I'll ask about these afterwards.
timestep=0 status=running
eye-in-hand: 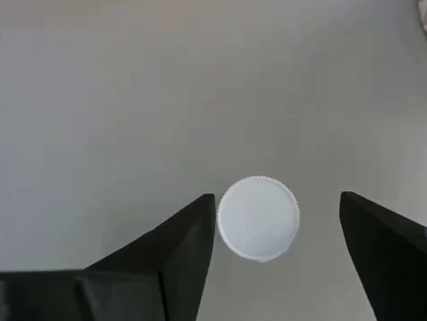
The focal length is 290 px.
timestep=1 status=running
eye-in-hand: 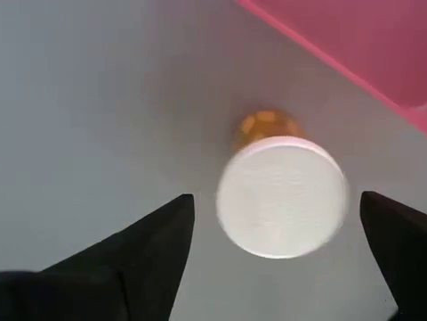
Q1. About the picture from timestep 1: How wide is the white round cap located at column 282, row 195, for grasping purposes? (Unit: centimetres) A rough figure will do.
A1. Roughly 4 cm.

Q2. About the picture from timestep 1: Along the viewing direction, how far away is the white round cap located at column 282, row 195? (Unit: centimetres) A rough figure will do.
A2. I'd say 9 cm.

